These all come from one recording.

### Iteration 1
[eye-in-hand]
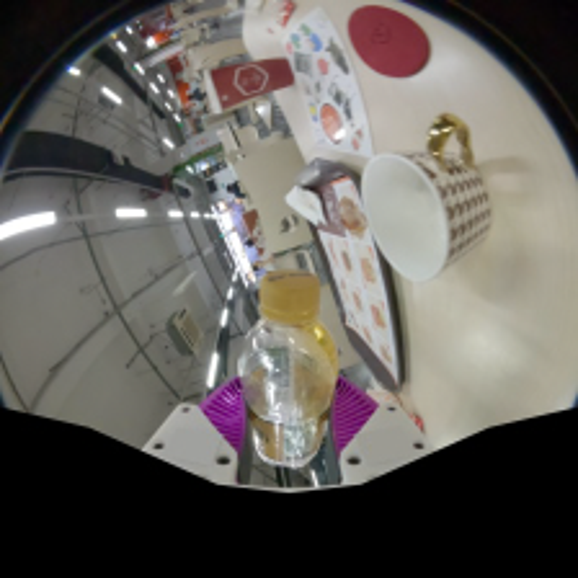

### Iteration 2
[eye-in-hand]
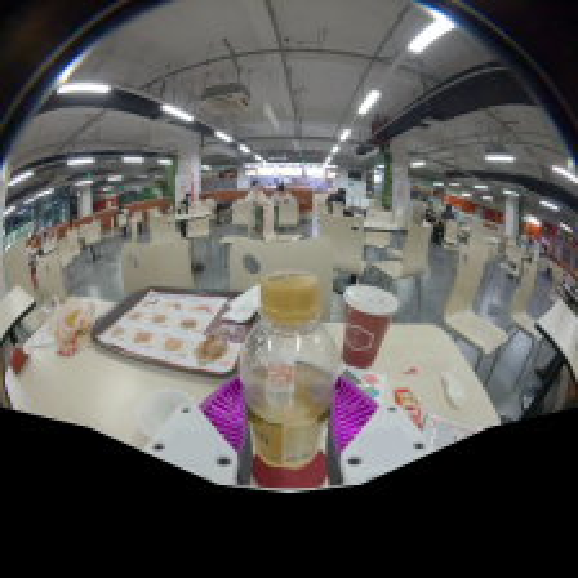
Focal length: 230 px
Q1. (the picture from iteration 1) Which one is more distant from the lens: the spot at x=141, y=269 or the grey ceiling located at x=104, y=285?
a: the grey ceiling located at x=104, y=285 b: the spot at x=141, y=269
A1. b: the spot at x=141, y=269

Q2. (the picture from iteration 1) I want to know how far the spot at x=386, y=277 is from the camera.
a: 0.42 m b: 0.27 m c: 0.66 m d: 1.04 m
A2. b: 0.27 m

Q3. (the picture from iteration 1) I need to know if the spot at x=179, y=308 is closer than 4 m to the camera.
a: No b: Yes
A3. a: No

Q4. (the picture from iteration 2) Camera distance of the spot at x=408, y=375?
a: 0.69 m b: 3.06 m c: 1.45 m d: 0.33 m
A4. d: 0.33 m

